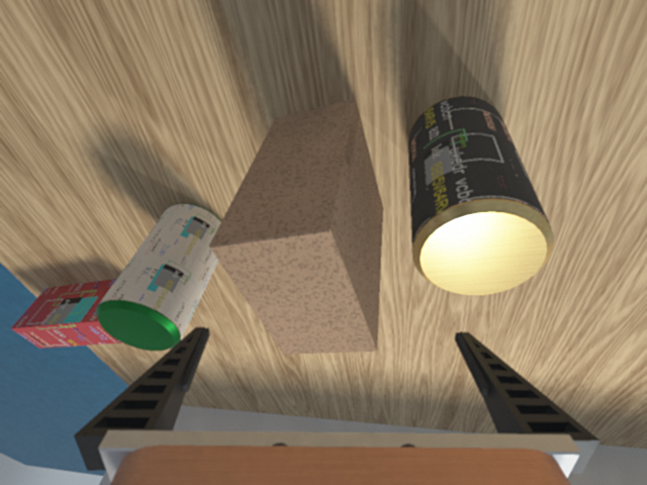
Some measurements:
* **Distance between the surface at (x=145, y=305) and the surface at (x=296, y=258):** 0.153 metres
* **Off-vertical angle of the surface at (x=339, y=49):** 90 deg
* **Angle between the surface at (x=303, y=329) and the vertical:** 90 deg
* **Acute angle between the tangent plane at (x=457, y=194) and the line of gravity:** 0 deg
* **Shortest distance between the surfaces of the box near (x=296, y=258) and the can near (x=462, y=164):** 0.029 metres
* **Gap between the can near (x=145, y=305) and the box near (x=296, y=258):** 0.091 metres
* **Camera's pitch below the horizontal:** 45 deg
